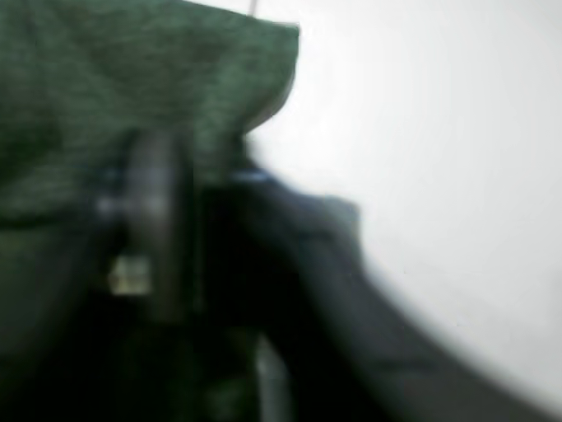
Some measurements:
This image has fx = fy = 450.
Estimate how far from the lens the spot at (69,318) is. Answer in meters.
0.060 meters.
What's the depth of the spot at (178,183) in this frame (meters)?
0.094 meters.
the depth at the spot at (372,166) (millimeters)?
Approximately 111 millimeters.
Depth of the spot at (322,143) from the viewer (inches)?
4.3 inches or so.
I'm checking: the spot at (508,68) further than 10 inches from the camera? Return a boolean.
false
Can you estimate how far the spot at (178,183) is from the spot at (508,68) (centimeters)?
About 7.7 centimeters.
